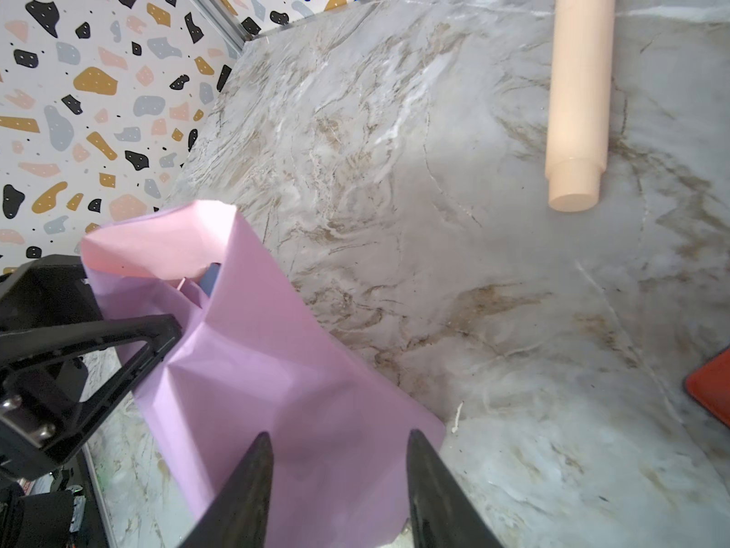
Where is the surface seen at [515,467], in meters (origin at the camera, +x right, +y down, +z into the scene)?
(0.085, 0.103, 0.184)

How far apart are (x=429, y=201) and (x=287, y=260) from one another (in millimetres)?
162

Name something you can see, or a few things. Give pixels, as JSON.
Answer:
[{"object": "paper", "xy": [268, 361]}]

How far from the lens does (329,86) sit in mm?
404

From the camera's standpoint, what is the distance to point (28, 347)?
0.387 ft

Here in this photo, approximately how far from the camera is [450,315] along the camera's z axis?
23.0 centimetres

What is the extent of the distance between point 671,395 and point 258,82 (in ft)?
2.02

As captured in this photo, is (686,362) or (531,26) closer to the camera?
(686,362)

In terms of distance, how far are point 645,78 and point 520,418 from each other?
0.734 ft

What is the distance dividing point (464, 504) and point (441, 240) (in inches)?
7.94

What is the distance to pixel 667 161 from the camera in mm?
198

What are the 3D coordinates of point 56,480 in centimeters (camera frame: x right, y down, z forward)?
(-43.3, 27.0, 39.5)

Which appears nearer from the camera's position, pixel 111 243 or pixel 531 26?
pixel 111 243

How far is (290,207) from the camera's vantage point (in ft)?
1.19

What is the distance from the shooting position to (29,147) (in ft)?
1.49

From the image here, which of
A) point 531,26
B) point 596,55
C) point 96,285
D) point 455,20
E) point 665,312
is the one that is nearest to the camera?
point 96,285

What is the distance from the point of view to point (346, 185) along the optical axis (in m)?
0.33

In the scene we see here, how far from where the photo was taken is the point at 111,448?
1.273 ft
